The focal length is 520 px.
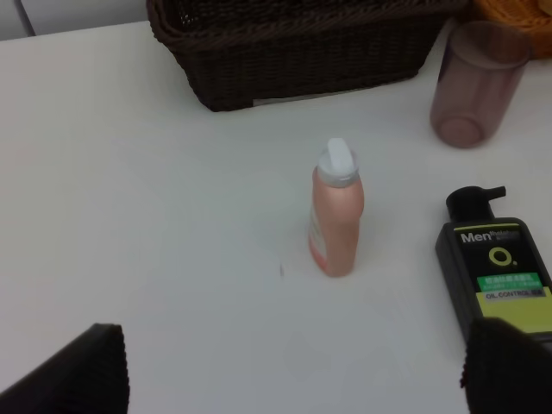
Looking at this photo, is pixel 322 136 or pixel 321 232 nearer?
pixel 321 232

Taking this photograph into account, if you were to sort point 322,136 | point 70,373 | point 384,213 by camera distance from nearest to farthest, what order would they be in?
1. point 70,373
2. point 384,213
3. point 322,136

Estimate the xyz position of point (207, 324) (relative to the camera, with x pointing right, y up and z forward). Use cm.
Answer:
(-5.5, -8.7, 39.8)

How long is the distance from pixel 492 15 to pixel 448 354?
14.51 inches

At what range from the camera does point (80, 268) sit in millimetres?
430

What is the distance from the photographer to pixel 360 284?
415mm

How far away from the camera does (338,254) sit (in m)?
0.392

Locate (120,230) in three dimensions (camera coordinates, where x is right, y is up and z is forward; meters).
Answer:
(-0.138, -0.017, 0.452)

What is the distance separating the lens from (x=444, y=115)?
0.480 meters

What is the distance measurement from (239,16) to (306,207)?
27.6cm

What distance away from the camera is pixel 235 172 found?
0.488m

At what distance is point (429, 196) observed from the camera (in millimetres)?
466

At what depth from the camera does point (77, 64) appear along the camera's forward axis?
58.8cm

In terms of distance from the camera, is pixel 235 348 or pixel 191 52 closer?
pixel 235 348

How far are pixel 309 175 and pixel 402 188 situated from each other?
0.085m

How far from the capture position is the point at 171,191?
47.6 centimetres

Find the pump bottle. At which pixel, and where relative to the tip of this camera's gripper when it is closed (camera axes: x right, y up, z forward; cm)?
(500, 276), offset (15.1, -1.6, 24.7)

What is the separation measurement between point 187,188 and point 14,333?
0.180 meters

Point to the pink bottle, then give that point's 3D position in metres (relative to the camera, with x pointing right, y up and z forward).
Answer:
(336,212), at (0.038, -0.002, 0.354)
